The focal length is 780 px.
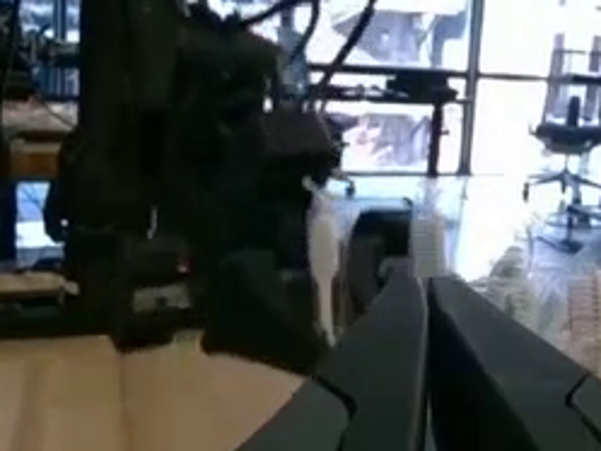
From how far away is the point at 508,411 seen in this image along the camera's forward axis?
0.229ft

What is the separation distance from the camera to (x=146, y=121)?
1.611ft

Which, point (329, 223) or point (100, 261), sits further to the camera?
point (100, 261)

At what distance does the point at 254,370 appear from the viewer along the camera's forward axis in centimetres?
65.0

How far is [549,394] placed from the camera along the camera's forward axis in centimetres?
7.0

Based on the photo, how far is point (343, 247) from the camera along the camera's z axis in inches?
15.43

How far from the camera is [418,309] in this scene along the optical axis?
92mm

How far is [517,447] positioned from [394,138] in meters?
4.812

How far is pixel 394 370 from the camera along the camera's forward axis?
0.249ft

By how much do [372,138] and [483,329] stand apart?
4752 mm

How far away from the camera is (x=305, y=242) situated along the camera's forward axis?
39.5 cm

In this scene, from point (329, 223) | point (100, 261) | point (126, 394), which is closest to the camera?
point (329, 223)

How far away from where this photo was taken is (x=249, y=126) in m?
0.419

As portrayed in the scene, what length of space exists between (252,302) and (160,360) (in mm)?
312

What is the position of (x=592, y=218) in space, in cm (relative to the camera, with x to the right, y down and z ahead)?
(157.4, -3.9, 411.0)

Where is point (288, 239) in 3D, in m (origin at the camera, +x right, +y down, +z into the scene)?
(-0.005, 0.007, 0.391)

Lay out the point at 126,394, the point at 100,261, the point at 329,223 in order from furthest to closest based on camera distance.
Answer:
the point at 100,261, the point at 126,394, the point at 329,223

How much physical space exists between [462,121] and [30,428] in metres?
4.645

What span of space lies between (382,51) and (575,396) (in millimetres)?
4931

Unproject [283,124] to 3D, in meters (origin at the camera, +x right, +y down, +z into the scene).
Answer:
(-0.008, -0.054, 0.413)

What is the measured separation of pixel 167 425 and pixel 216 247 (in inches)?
8.72
